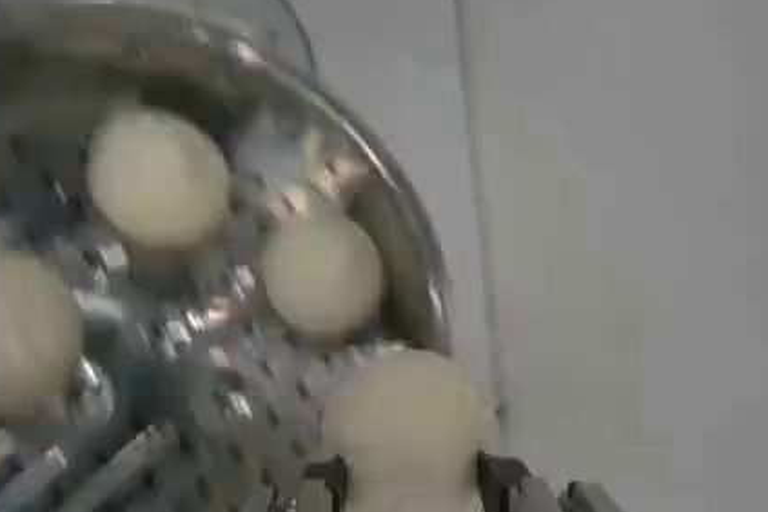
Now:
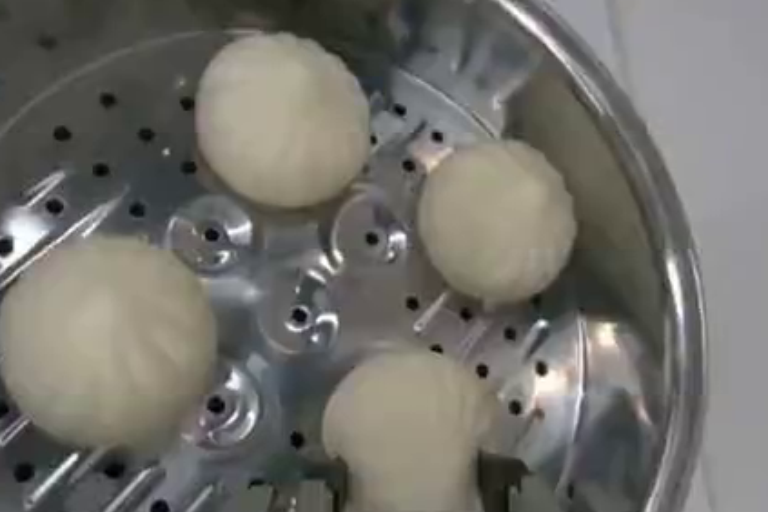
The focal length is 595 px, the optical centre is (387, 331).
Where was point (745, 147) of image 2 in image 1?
[560, 239]
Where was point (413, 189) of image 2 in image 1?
[263, 246]
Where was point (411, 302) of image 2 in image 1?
[249, 329]
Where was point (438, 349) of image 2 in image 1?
[266, 367]
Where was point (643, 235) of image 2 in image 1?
[427, 291]
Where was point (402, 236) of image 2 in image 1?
[250, 278]
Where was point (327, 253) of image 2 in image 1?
[193, 284]
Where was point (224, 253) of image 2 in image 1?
[107, 275]
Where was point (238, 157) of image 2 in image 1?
[126, 203]
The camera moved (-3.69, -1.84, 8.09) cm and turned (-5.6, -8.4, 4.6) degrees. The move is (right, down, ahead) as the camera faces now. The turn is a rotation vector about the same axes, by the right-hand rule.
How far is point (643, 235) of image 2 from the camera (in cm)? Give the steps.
Same point in image 1: (427, 291)
Lens distortion: small
Corrected for the turn = (427, 291) rotated by (5.6, 8.4, -4.6) degrees = (511, 224)
Shift in x = 511 - 643 = -132 px
Pixels from centre = 511 - 387 = 124 px
Depth = (focal length × move right - pixels from centre × move ahead) / shift = (595 × (-3.69) - 124 × 8.09) / (-132) = (-2195.55 - 1003.16) / (-132) = -3198.71 / (-132) = 24.2 cm
